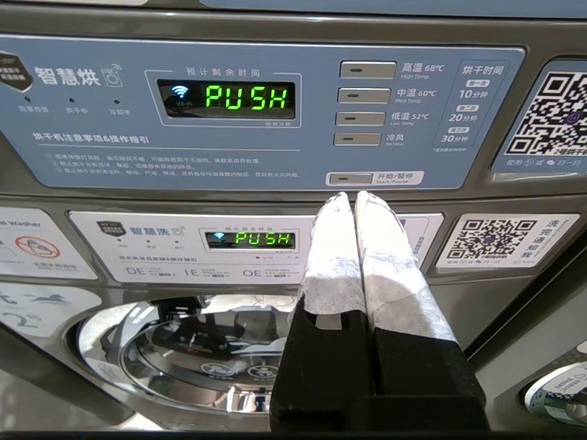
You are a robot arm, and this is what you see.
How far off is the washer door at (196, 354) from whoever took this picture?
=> 0.596 meters or so.
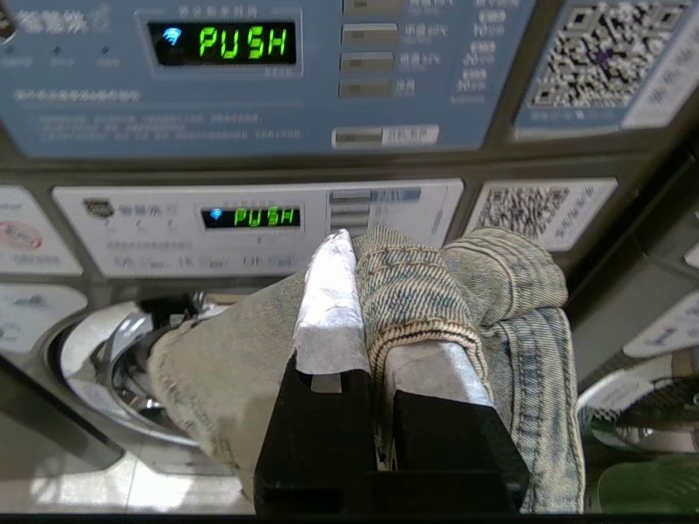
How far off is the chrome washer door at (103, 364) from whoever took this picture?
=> 0.554 meters or so.
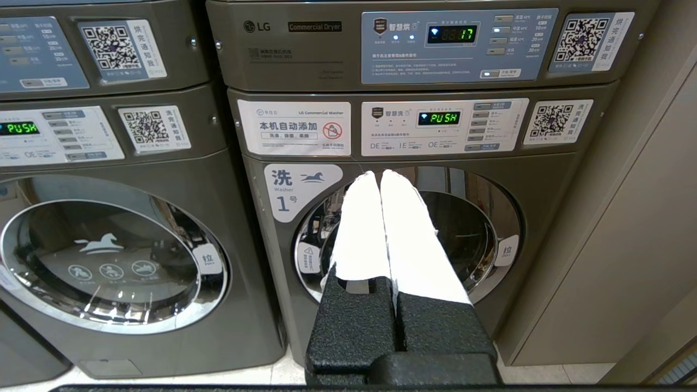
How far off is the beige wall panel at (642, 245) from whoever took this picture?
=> 0.838 meters or so.
